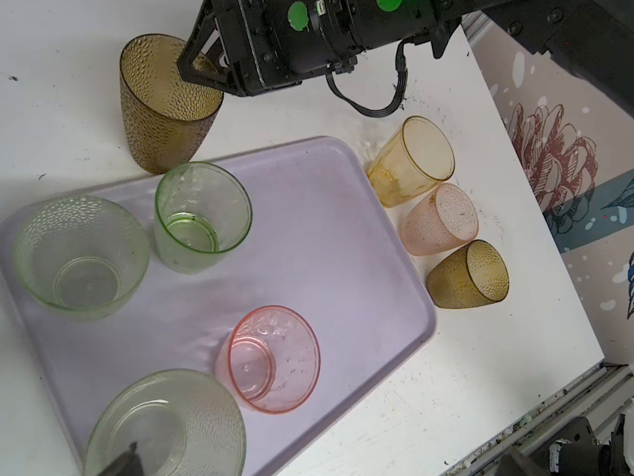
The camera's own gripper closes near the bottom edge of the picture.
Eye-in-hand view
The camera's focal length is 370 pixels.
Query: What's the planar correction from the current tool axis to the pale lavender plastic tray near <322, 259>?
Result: It's 0.9 cm right and 9.9 cm down.
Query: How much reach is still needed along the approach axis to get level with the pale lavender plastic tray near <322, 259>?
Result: Around 31.1 cm forward.
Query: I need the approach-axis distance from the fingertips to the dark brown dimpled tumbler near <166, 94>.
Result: Something like 31.2 cm.
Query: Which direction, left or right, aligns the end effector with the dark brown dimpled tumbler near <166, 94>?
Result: From what I can see, left.
